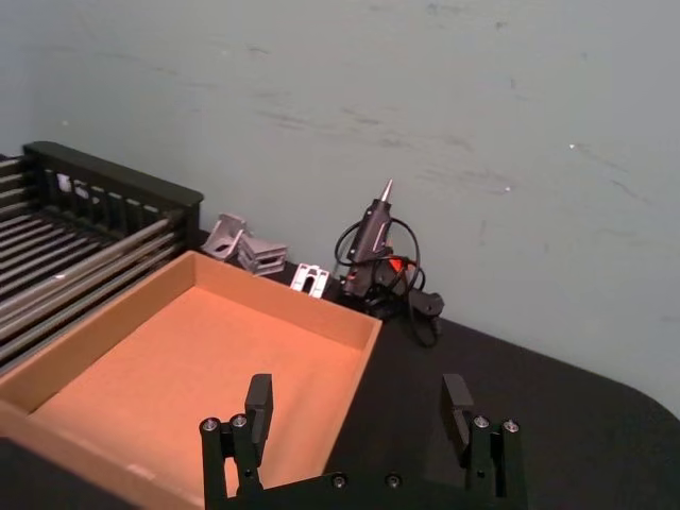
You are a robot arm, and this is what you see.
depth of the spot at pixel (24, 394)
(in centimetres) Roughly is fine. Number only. 27
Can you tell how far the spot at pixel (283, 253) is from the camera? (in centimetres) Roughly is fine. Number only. 46
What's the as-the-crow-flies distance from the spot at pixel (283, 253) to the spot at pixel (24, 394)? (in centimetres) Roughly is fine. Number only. 26
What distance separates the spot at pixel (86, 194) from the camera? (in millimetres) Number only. 446
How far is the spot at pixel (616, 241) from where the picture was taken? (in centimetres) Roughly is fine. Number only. 38
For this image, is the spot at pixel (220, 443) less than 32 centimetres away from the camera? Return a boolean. true
